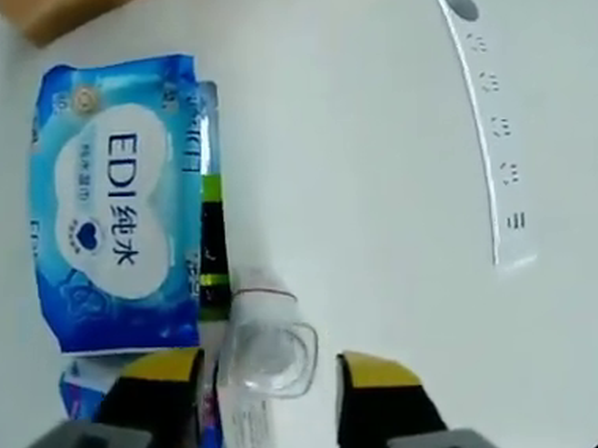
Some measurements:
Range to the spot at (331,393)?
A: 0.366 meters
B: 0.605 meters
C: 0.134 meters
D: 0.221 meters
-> D
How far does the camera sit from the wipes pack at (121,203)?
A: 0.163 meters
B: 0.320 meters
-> A
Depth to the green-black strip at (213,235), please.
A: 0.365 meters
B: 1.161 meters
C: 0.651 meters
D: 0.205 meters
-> D
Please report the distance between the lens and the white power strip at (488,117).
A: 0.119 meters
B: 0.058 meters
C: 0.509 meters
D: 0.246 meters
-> D
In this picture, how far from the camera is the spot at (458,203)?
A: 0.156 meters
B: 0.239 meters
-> B
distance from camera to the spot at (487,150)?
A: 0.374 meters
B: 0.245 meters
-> B
